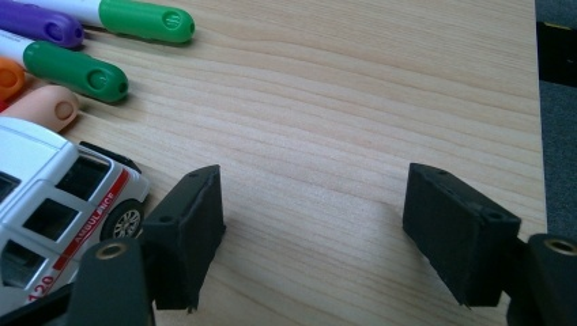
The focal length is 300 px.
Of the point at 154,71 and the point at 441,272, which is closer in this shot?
the point at 441,272

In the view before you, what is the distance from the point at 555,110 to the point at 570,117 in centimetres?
3.8

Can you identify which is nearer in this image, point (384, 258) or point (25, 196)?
point (25, 196)

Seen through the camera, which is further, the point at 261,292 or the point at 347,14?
the point at 347,14

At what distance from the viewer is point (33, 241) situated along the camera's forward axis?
0.072 meters

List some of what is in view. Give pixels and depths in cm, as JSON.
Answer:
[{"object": "ambulance", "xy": [53, 204], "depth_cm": 7.6}]

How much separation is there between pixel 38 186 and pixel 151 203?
0.126 ft

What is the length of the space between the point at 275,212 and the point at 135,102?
0.084m

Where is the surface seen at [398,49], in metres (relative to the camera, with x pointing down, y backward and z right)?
(-0.059, -0.152, 0.057)

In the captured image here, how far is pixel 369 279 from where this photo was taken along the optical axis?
9.6 cm

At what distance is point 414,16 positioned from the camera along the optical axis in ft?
0.543

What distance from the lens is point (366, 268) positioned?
0.097 m

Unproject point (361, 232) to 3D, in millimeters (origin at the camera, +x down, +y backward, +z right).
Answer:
(24, -103, 26)

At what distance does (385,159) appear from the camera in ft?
0.389

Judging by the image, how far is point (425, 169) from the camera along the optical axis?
0.284ft

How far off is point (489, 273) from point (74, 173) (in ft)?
0.361

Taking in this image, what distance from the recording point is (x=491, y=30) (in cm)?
16.0

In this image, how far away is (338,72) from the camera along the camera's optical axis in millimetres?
143
